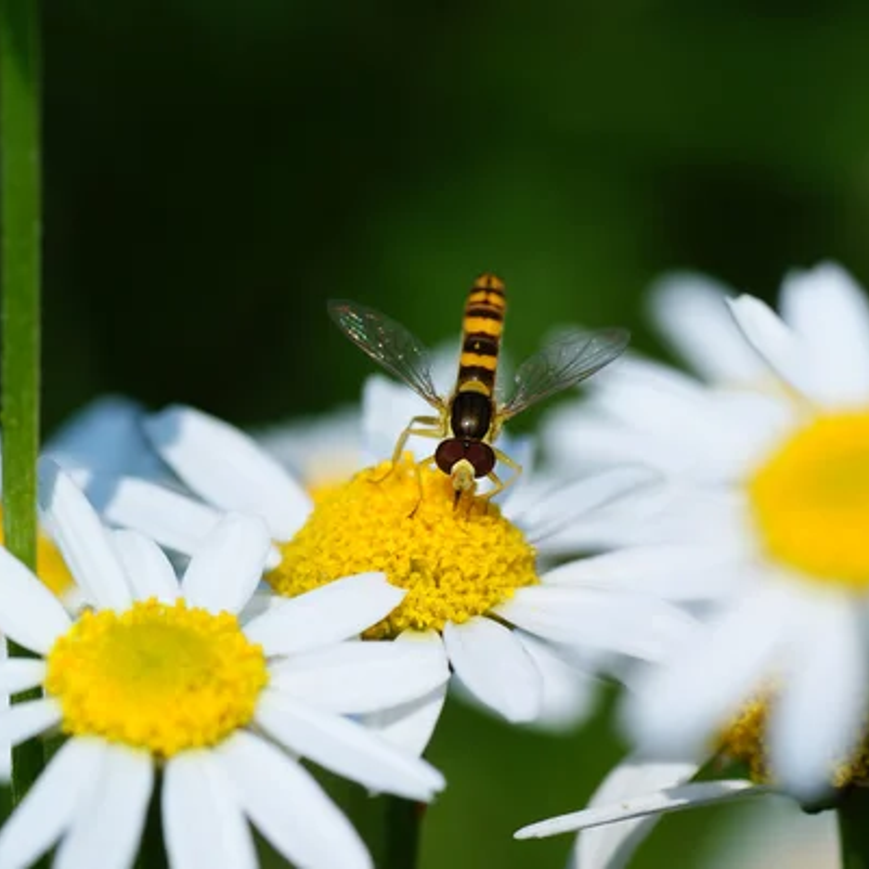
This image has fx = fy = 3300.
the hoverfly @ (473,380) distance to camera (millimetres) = 169
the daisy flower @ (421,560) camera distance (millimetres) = 140
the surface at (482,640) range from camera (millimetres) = 136
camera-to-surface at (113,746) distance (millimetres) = 126
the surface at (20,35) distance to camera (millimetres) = 128
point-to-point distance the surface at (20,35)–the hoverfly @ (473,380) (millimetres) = 46
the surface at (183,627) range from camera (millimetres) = 130
